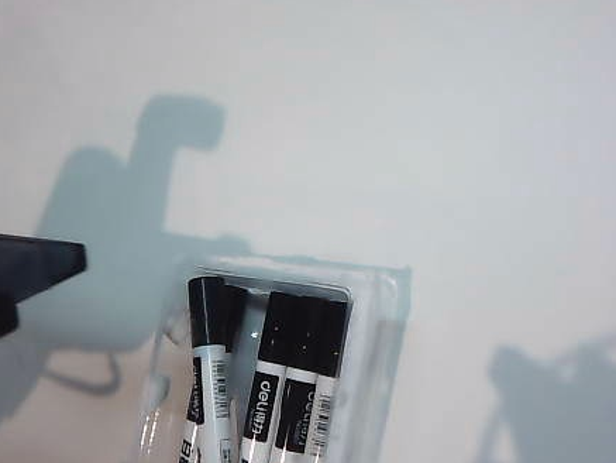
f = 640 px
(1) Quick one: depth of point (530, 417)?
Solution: Its depth is about 23.4 cm.
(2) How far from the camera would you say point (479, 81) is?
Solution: It's roughly 27.4 cm from the lens.
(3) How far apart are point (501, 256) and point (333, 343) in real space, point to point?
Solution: Straight line: 7.4 cm.
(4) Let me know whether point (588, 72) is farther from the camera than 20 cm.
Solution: yes
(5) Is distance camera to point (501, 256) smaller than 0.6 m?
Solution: yes
